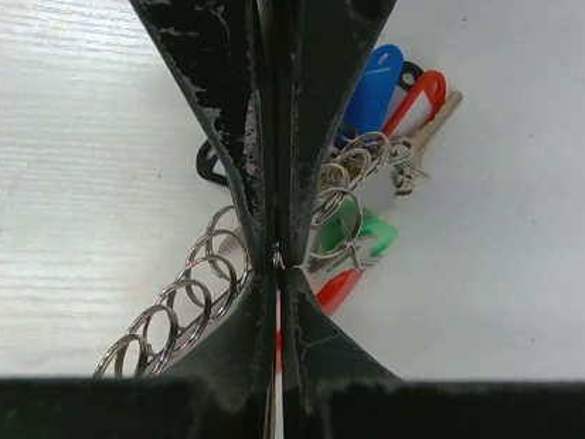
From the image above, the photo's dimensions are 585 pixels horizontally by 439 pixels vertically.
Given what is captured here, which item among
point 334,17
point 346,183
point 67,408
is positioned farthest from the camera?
point 346,183

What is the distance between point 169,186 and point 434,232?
0.372ft

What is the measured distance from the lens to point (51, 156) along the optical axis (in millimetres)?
216

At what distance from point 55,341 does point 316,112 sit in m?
0.173

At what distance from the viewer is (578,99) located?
0.242 metres

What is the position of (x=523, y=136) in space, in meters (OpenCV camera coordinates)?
(0.100, -0.036, 0.240)

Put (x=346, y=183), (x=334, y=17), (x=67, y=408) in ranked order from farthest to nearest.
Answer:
(x=346, y=183) → (x=334, y=17) → (x=67, y=408)

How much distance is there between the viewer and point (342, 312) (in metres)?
0.236

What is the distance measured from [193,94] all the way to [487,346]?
202 millimetres

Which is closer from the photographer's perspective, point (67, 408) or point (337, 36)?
point (67, 408)

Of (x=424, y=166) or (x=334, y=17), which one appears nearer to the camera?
(x=334, y=17)

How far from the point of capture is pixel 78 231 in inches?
8.66

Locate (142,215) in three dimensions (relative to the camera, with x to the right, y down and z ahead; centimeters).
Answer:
(-6.1, -0.1, 22.3)

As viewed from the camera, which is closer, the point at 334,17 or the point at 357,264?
the point at 334,17

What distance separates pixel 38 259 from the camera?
0.719ft

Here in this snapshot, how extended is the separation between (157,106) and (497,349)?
180 mm

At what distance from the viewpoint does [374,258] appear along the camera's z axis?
0.233m

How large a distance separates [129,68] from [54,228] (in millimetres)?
70

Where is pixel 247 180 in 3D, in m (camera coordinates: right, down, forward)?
(-0.009, -0.008, 0.111)

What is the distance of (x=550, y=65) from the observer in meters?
0.239

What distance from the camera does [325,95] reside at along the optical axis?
0.096 metres

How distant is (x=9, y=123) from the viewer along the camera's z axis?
0.700 feet
